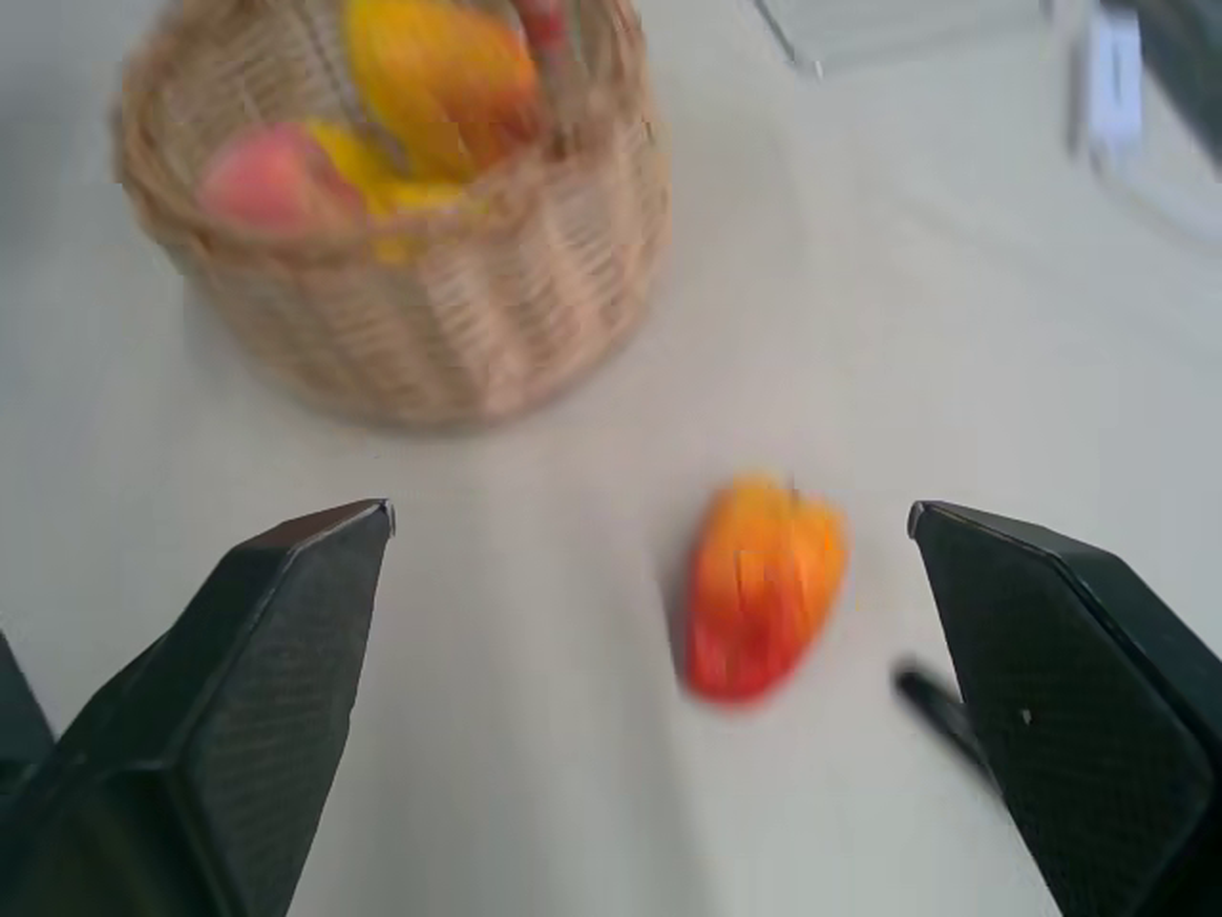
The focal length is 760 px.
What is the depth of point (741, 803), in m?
0.225
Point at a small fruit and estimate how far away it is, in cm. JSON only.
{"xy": [770, 558], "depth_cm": 22.3}
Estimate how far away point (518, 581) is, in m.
0.267
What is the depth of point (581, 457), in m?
0.290
